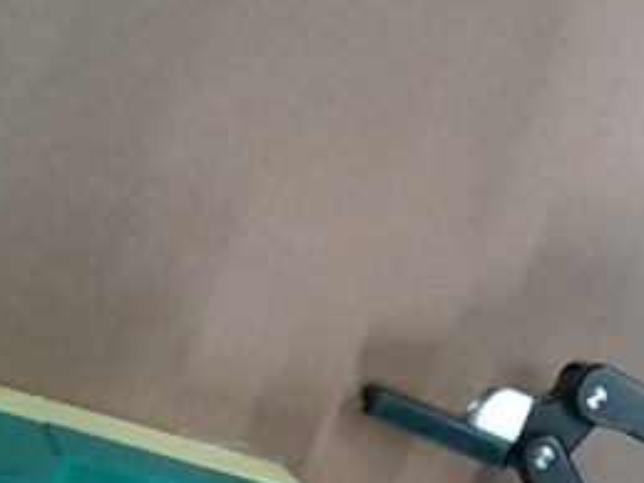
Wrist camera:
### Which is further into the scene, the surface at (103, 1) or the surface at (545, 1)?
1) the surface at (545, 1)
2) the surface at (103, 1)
1

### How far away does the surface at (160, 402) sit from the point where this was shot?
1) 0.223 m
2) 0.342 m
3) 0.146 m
1

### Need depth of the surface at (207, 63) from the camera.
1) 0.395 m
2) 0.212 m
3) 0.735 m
2

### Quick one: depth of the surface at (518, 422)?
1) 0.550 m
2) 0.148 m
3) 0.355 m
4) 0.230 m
4

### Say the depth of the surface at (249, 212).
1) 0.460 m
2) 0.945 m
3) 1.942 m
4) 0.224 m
4

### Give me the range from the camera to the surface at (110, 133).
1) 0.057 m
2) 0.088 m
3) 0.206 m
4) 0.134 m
3

